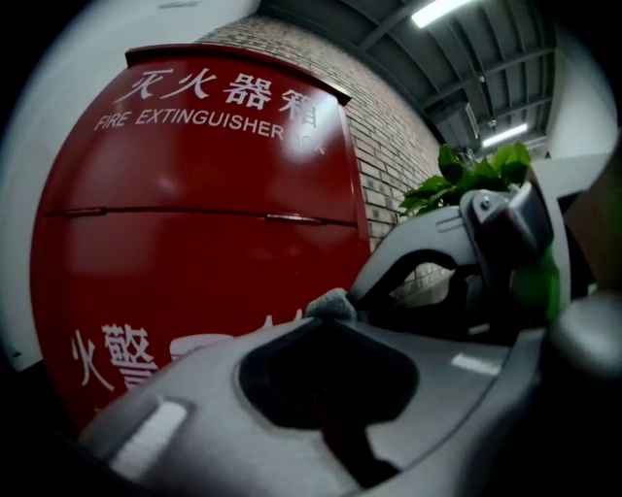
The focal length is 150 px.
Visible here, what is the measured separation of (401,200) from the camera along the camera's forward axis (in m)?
0.599

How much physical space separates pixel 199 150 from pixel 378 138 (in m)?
0.799

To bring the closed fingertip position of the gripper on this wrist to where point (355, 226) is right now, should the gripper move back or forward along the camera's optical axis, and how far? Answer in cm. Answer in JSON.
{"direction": "forward", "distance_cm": 3.1}

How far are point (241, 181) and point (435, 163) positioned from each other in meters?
2.029

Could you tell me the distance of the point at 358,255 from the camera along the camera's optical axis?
5.44 inches

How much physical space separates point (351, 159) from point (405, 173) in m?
0.761

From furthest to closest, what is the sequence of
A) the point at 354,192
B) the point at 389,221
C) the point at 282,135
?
the point at 389,221
the point at 354,192
the point at 282,135

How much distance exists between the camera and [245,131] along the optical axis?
96mm

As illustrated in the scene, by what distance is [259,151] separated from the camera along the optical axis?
0.330ft

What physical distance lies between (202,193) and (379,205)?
0.531 m

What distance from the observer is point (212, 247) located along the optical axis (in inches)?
3.11

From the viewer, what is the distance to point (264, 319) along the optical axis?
0.089 m

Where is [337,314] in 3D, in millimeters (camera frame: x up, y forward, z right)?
(-48, 98, 15)

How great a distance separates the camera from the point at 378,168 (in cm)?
53.7

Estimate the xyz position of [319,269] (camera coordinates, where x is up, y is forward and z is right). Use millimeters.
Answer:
(-18, 115, 3)

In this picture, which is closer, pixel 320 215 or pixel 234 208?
pixel 234 208

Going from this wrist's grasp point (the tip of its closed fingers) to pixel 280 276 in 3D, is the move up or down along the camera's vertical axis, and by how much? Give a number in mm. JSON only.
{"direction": "up", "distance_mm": 33}

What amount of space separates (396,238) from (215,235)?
0.115 metres

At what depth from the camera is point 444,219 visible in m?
0.070

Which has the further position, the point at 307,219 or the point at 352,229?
the point at 352,229

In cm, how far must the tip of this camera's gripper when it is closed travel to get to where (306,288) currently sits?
2.7

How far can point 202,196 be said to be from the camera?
7.8 centimetres

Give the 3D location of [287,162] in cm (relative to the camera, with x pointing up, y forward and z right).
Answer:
(7.1, 11.2, -2.4)

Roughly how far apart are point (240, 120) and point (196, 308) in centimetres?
14.7

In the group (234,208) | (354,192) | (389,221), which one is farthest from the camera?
(389,221)

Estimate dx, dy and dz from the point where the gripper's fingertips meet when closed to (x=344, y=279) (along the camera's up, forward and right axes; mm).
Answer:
(25, 16, 17)
